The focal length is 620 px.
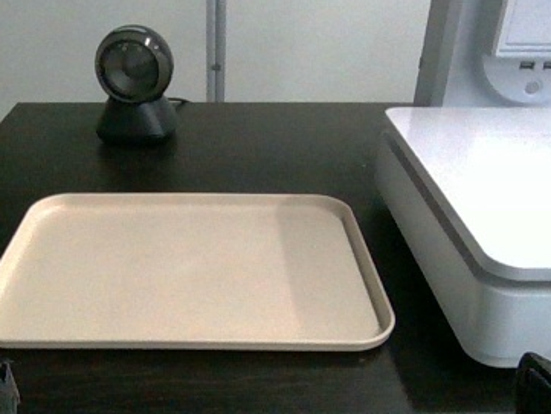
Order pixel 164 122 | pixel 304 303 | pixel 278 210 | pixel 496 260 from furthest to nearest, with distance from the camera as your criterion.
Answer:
pixel 164 122
pixel 278 210
pixel 304 303
pixel 496 260

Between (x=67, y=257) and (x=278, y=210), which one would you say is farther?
(x=278, y=210)

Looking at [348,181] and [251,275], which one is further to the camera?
[348,181]

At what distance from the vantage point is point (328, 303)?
0.47 meters

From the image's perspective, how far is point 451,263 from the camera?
0.42 meters

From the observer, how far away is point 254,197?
0.61 meters

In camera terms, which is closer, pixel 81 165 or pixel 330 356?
pixel 330 356

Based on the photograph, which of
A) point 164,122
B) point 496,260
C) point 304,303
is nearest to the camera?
point 496,260

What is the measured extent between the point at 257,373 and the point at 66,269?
0.20 m

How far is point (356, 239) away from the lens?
54.3 centimetres

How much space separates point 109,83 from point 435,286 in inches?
18.32

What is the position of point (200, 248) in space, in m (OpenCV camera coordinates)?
(-0.066, 0.036, 0.533)

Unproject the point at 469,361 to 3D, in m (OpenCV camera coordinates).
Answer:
(0.129, 0.104, 0.421)

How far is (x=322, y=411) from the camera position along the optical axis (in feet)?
1.24

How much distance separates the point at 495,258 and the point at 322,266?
0.17 m

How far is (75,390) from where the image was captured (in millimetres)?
376

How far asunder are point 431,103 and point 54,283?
0.46m

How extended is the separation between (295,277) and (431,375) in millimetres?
135

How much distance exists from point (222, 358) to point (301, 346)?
0.179ft

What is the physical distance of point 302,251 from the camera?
0.54 metres

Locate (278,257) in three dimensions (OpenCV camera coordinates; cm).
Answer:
(0.2, 4.3, 52.4)

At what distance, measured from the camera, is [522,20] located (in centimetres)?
62.9

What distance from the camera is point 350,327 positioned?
1.462 ft
